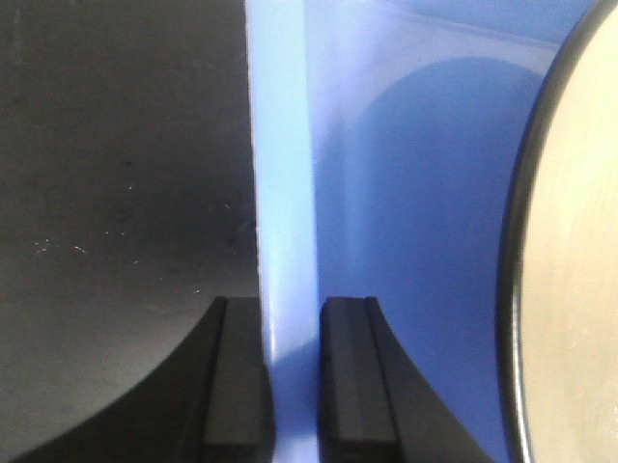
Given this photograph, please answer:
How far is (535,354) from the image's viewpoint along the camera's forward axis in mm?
134

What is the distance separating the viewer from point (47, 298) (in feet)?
0.98

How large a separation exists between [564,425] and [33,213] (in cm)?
30.2

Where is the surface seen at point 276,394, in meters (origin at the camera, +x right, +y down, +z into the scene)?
(-0.004, 0.035, 0.092)

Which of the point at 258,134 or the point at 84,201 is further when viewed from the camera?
the point at 84,201

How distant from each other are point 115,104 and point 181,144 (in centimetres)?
4.9

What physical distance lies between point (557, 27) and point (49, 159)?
29.4 centimetres

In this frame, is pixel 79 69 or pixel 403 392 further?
pixel 79 69

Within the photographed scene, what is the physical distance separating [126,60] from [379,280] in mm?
234

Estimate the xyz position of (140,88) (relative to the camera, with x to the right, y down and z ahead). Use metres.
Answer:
(-0.107, -0.084, 0.325)

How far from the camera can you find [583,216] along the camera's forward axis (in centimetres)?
15.0

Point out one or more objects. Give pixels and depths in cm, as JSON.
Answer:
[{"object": "tray", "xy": [286, 193], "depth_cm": 9.9}, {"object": "disk", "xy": [578, 289], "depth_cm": 15.3}, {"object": "table", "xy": [115, 193], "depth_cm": 31.6}]

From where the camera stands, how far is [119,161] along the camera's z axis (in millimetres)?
319

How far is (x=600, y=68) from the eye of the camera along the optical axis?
0.12 metres

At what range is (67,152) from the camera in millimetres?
310

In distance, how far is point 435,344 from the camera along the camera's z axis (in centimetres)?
19.0

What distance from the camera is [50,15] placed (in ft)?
1.02
